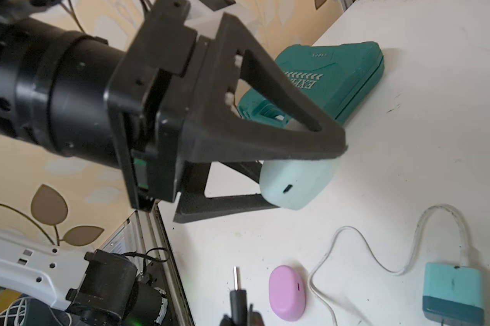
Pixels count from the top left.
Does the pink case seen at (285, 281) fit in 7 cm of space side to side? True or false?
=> True.
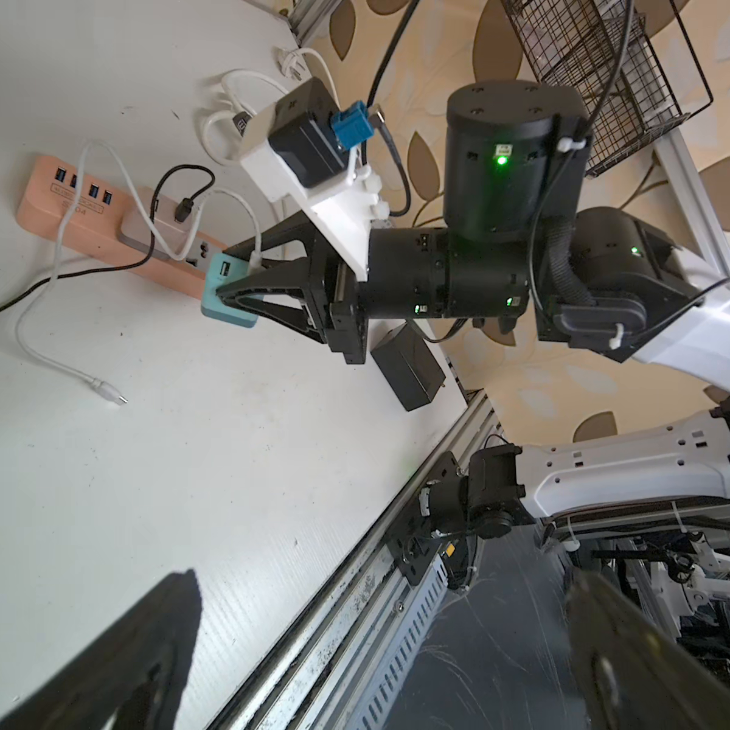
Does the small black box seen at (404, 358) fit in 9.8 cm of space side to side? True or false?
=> True.
